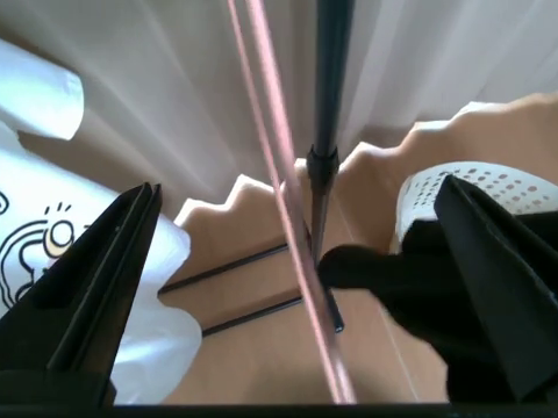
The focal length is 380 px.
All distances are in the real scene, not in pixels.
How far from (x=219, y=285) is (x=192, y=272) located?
94 mm

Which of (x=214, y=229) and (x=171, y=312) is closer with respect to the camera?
(x=171, y=312)

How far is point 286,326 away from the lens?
110.8 cm

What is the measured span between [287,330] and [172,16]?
87.0cm

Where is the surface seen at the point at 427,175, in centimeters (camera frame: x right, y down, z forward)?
(35.2, -7.9, 91.6)

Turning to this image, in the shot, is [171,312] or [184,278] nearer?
[171,312]

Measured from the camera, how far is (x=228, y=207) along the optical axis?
122.6cm

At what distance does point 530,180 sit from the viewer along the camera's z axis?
880 millimetres

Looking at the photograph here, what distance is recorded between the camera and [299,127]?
96.8 centimetres

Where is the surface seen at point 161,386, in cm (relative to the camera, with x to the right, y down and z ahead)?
(-21.2, 31.9, 67.6)

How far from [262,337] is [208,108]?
678 millimetres

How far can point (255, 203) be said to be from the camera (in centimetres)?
122.5

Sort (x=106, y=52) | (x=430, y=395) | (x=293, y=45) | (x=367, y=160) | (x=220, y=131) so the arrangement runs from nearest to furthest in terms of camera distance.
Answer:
(x=106, y=52) < (x=293, y=45) < (x=220, y=131) < (x=430, y=395) < (x=367, y=160)

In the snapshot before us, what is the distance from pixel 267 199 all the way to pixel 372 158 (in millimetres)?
365

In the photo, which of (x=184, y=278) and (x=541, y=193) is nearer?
(x=541, y=193)

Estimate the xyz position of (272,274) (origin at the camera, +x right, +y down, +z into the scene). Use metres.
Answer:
(-0.020, 0.198, 1.152)

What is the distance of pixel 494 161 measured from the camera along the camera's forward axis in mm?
1222

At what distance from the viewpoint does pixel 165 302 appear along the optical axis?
1.145m

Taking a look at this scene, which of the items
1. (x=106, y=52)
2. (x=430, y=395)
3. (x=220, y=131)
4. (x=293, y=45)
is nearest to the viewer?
(x=106, y=52)

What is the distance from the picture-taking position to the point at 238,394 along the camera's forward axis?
3.485ft

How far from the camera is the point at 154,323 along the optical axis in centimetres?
65.8

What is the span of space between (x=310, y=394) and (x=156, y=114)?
843mm

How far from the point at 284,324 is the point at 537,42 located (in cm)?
96.4
